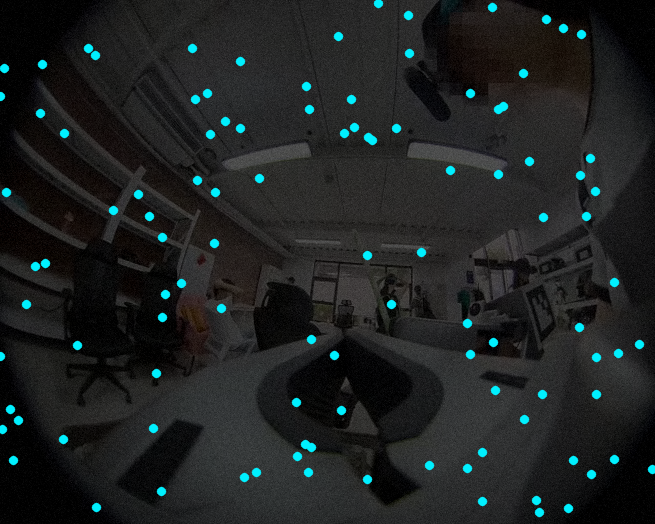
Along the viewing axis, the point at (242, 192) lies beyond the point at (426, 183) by fifty-seven centimetres.
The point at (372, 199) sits two hundred forty-one centimetres from the camera.
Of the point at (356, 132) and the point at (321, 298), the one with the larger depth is the point at (321, 298).
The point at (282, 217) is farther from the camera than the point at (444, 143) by two hundred twenty-six centimetres.
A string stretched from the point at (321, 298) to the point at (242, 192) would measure three hundred fourteen centimetres.
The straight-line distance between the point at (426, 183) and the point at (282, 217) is two hundred eighty-three centimetres.
